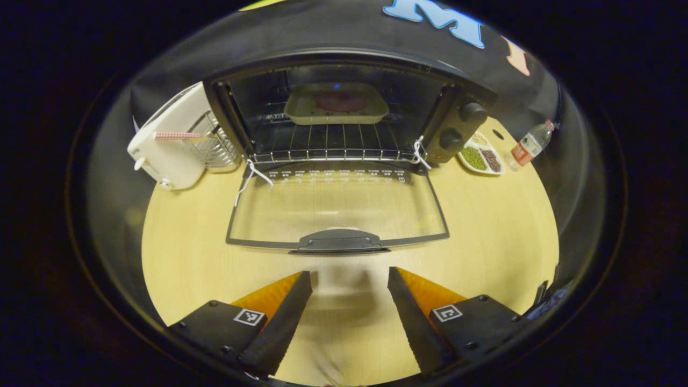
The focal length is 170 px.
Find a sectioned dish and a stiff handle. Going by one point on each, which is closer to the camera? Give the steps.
Sectioned dish: pixel (481, 156), depth ≈ 29.2 cm
Stiff handle: pixel (340, 240), depth ≈ 19.4 cm
Depths: 19.4 < 29.2
Closer to the camera: stiff handle
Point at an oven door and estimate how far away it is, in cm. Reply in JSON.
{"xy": [337, 209], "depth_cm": 23.6}
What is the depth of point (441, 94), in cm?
14.4
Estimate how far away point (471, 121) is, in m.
0.150
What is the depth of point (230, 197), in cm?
24.1
